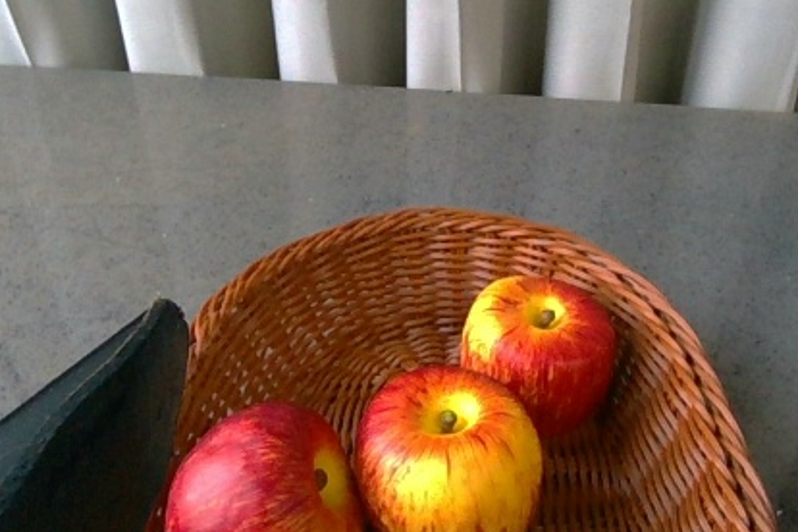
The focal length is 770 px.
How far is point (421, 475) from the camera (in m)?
0.275
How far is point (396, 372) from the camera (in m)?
0.402
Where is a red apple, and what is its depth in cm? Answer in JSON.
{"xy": [540, 334], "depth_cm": 33.7}
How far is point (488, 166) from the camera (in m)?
0.600
